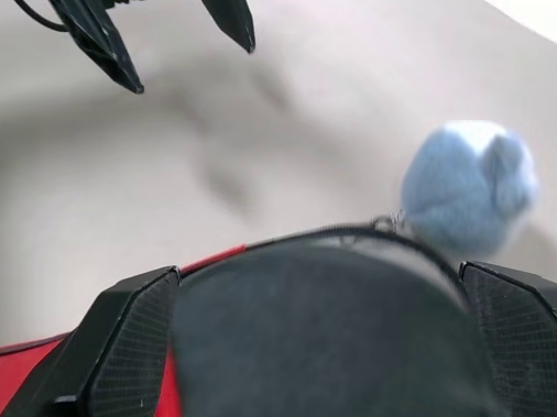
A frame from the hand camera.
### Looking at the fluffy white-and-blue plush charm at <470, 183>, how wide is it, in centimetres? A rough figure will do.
About 7 centimetres, judging by the image.

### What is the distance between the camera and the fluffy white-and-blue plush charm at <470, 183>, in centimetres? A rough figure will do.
Roughly 23 centimetres from the viewpoint.

